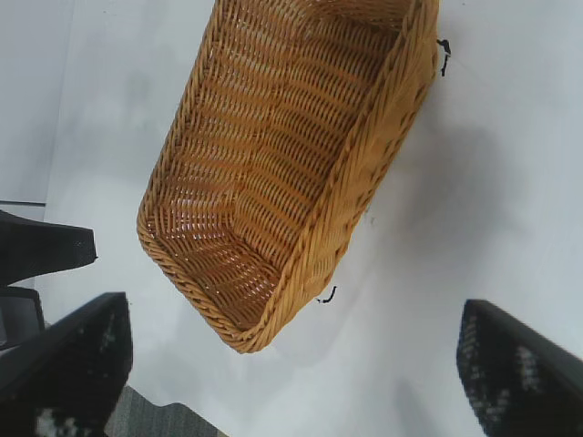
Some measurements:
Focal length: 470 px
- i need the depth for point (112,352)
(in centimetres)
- 10.8 centimetres
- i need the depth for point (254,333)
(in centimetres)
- 30.9 centimetres
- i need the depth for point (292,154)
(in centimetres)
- 41.2 centimetres
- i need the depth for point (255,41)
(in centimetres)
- 38.9 centimetres
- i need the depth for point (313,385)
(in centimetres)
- 39.2 centimetres
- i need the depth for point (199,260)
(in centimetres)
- 39.7 centimetres
